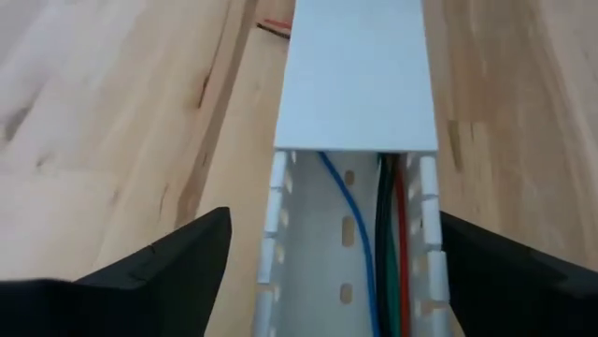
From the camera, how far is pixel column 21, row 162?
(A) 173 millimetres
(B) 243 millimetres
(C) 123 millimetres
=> (A) 173 millimetres
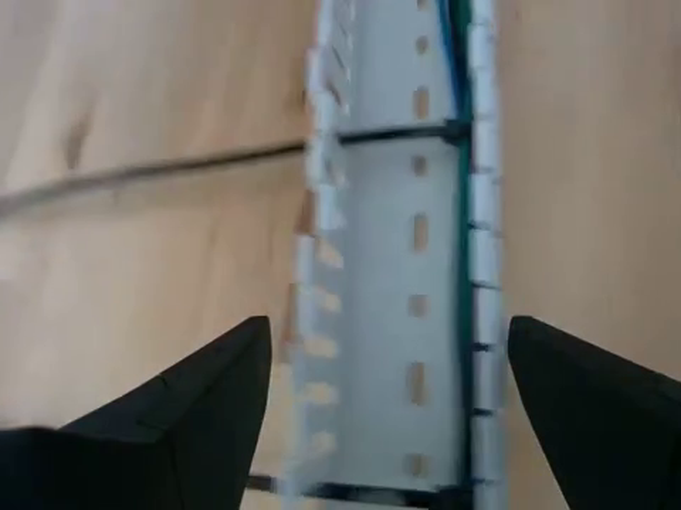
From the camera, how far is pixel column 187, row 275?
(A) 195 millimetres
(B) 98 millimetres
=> (A) 195 millimetres
